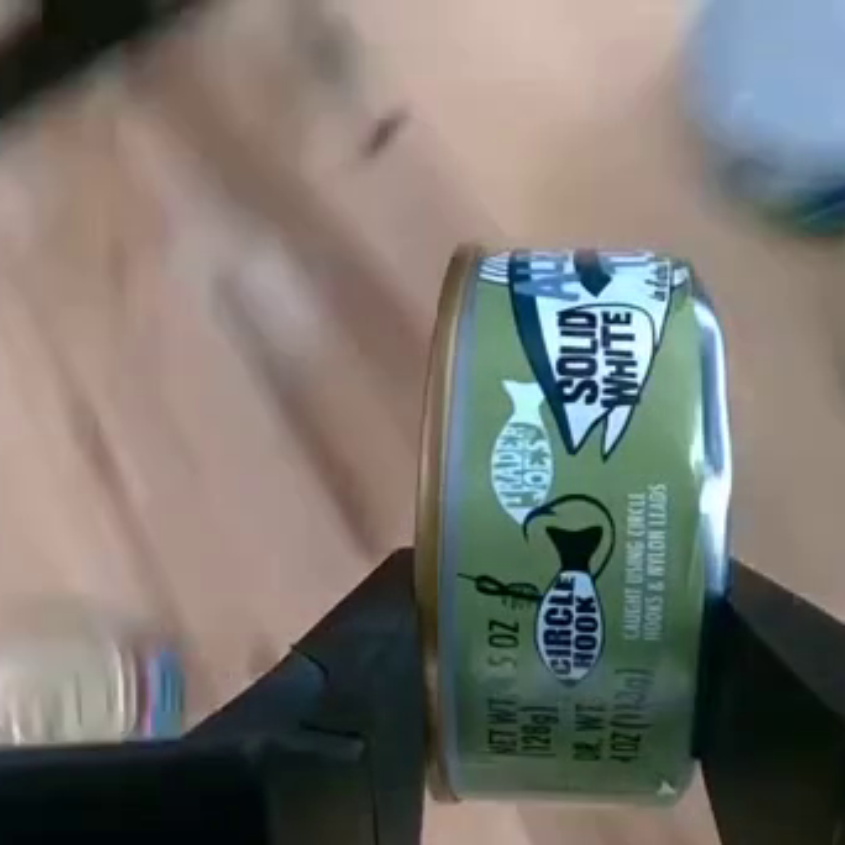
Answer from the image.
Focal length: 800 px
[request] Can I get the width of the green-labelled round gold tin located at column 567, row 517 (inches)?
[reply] about 1.3in
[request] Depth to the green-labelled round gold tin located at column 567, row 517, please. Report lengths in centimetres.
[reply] about 8.2cm
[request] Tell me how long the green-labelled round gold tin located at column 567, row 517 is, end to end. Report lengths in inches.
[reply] about 2.5in
